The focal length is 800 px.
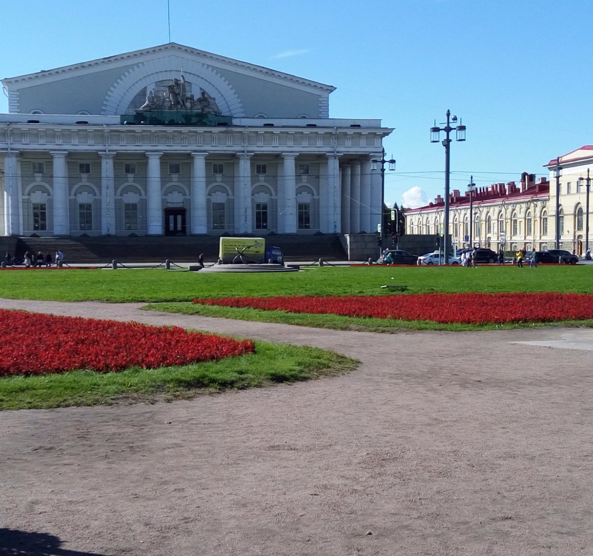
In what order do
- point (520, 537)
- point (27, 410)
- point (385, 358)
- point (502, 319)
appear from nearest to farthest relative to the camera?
1. point (520, 537)
2. point (27, 410)
3. point (385, 358)
4. point (502, 319)

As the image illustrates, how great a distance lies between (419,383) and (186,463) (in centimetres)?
473

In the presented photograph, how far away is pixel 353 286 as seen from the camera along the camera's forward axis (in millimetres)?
29766

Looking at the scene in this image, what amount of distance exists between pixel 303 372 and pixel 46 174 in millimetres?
70331

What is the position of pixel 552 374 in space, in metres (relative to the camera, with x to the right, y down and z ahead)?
(3.68, 1.39, 11.49)

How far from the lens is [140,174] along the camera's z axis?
78.4m

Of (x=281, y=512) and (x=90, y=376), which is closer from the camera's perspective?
(x=281, y=512)

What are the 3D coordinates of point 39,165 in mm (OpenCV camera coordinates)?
(-24468, -10738, 76188)

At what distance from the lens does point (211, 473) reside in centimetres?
650

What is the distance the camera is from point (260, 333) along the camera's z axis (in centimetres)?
1653

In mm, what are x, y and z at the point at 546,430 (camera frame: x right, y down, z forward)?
(2515, 1529, 8031)

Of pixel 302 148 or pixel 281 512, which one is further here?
pixel 302 148

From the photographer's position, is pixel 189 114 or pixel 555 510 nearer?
pixel 555 510

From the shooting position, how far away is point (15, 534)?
17.0 feet

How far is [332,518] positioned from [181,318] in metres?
14.5

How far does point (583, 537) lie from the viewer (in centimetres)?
518

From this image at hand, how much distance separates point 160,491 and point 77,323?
10293 millimetres

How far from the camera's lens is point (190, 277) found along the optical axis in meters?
38.8

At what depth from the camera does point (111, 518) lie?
5.48m

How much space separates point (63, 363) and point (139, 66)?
7064 cm

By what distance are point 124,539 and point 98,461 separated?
180 cm

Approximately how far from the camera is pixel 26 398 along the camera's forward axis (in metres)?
9.23

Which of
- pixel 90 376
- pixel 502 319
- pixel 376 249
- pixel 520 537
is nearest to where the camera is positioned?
pixel 520 537
